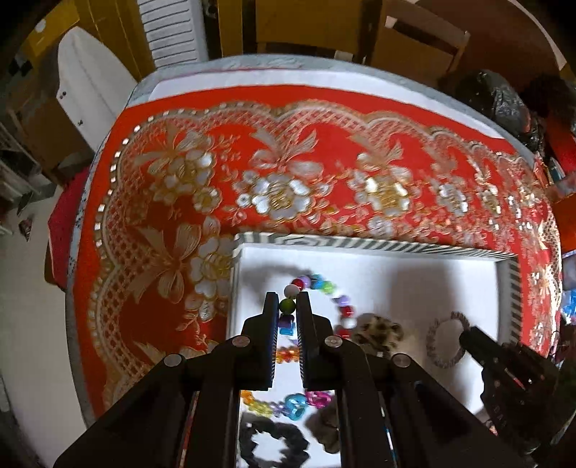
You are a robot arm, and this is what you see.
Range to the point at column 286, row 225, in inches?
~7 in
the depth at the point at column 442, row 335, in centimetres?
~17 cm
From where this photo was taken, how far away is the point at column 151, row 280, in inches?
~6 in
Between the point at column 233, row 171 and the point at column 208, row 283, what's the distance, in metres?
~0.10 m
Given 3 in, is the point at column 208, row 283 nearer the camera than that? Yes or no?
No
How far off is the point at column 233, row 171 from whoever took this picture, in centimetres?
~20 cm
